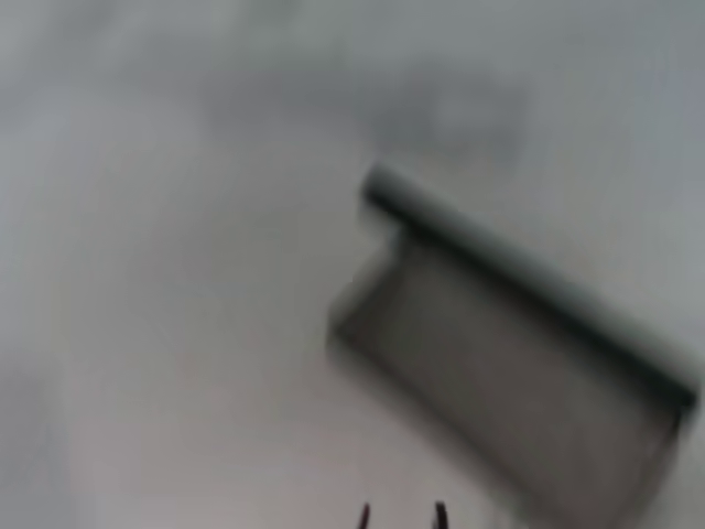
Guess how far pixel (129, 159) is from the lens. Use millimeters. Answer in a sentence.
Pixel (129, 159) is at a depth of 426 mm.

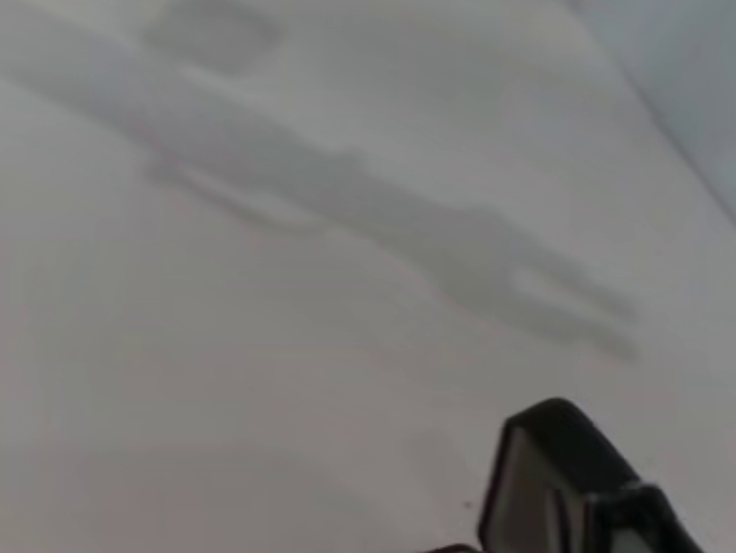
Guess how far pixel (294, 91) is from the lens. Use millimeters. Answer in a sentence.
Pixel (294, 91) is at a depth of 479 mm.

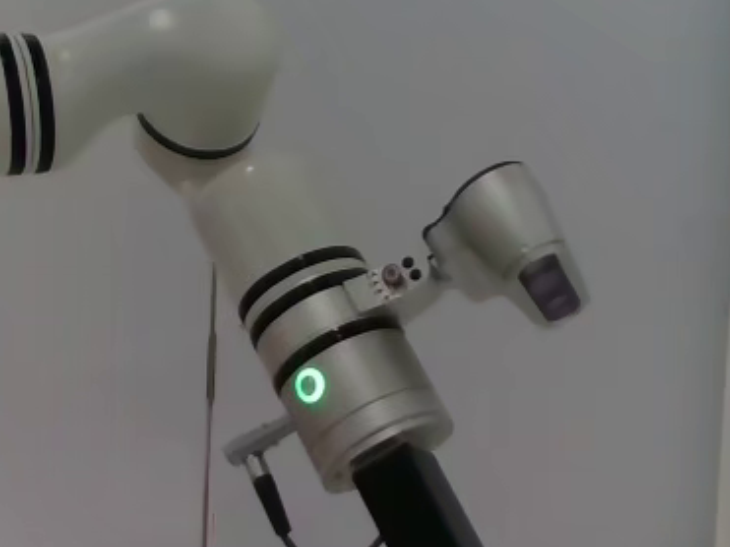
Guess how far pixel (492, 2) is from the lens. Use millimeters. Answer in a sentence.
Pixel (492, 2) is at a depth of 787 mm.

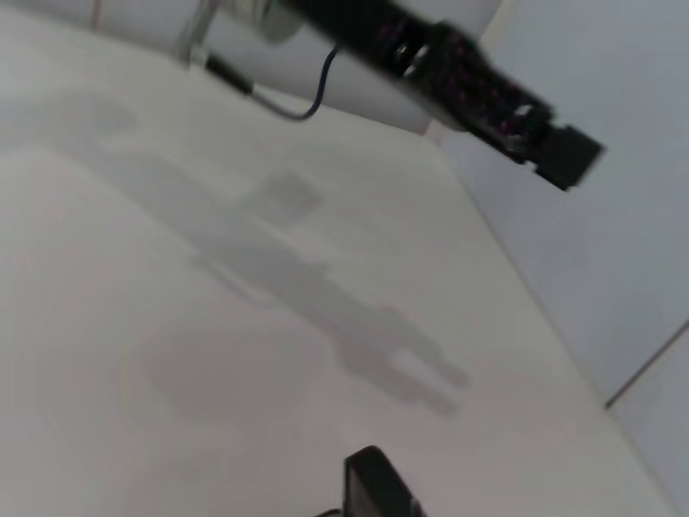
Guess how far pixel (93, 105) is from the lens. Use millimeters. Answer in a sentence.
Pixel (93, 105) is at a depth of 525 mm.

